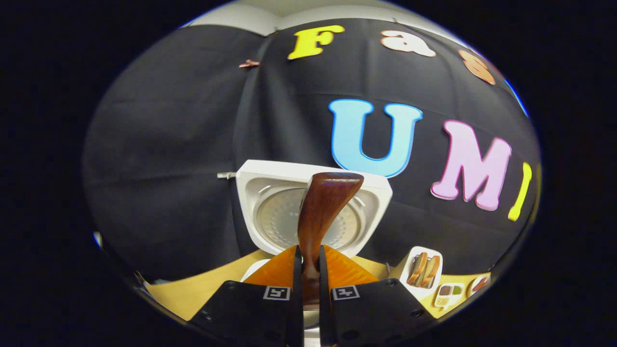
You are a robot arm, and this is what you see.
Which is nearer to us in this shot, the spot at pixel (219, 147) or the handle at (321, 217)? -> the handle at (321, 217)
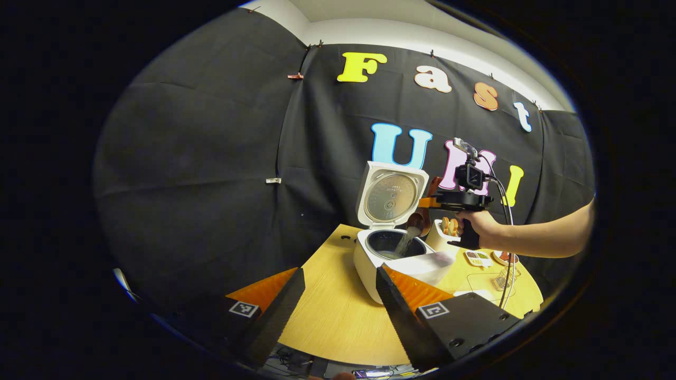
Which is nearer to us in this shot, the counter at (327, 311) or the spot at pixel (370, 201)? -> the counter at (327, 311)
